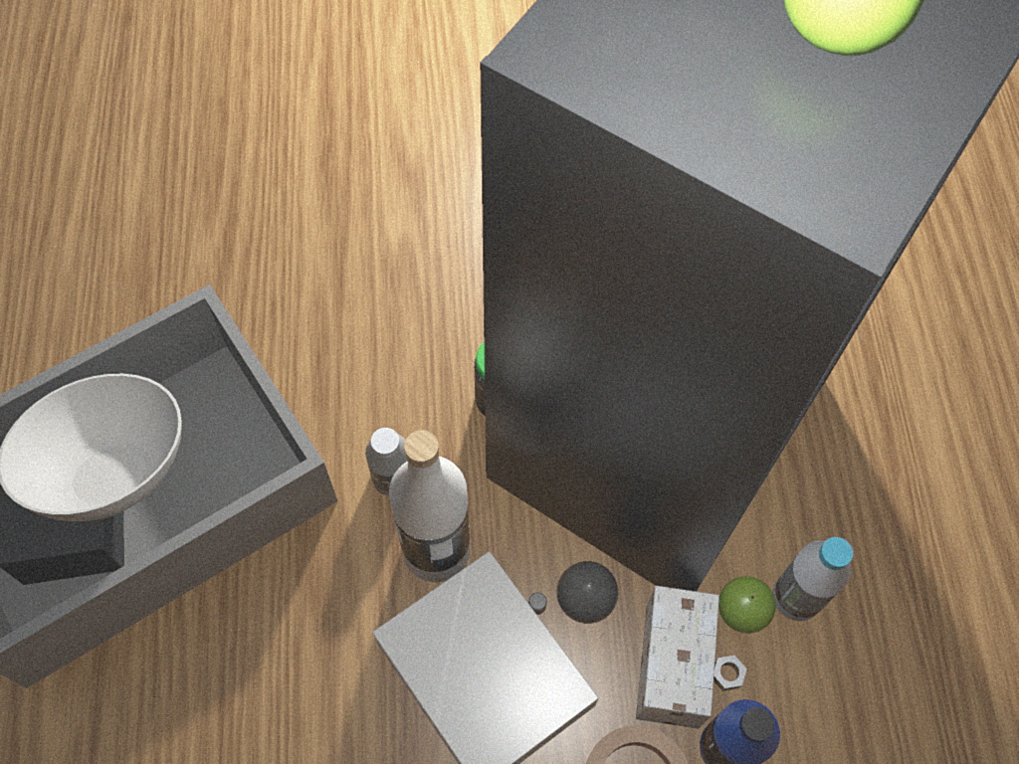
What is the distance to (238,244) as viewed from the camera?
1.46 m

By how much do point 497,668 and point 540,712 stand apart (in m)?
0.06

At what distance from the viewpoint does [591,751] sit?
3.821 ft

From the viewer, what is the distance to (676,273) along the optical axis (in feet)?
2.46

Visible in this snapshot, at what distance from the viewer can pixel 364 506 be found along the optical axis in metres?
1.30

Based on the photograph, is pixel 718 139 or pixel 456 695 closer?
pixel 718 139

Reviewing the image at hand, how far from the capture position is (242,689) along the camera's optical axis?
121.1 cm

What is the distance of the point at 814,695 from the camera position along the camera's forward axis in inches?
47.87

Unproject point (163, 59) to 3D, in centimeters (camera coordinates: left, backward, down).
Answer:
(48.2, -158.7, -45.0)

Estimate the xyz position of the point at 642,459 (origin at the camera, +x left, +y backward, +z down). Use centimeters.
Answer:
(-11.8, -101.6, 6.9)

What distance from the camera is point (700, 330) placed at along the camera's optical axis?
0.79 m

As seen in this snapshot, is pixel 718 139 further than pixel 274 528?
No

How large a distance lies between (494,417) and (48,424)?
0.49m

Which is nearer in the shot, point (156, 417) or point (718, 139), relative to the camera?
point (718, 139)

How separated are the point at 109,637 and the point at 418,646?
339 millimetres

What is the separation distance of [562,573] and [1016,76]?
98.0cm

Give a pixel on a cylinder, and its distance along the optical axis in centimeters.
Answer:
[537, 603], 123.5 centimeters

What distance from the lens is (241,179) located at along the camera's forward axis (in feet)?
4.92
